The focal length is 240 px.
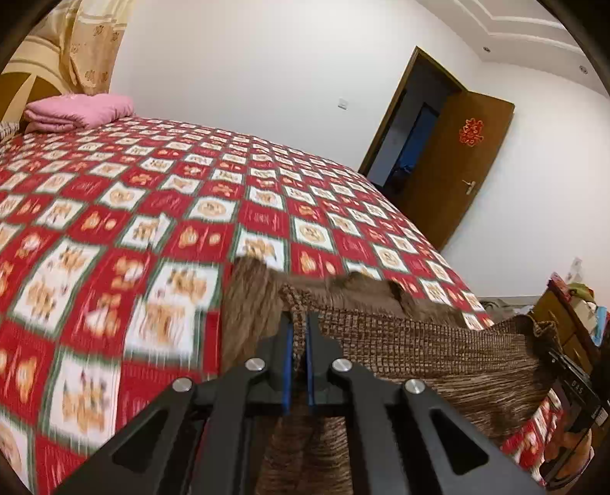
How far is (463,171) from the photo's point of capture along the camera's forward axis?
6.143 feet

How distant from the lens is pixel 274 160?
0.797 metres

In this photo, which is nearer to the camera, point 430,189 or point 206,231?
point 206,231

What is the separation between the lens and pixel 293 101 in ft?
5.847

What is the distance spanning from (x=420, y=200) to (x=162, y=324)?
9.046 ft

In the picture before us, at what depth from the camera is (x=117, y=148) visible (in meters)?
0.466

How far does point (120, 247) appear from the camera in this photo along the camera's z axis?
0.766 feet

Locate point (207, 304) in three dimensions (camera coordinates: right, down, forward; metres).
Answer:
(-0.101, 0.059, 0.225)

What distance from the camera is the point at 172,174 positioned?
44.2 cm

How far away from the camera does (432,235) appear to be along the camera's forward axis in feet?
7.275

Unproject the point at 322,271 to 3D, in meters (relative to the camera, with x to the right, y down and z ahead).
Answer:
(0.026, 0.036, 0.352)

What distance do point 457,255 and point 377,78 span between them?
1.903 metres

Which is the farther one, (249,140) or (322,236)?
(249,140)

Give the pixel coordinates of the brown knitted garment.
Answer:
[421,344]

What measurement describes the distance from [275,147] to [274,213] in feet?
2.346

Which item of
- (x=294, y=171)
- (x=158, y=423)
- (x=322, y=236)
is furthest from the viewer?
(x=294, y=171)

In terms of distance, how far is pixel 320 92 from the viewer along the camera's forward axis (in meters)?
1.788

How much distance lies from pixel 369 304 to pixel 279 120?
1.973m
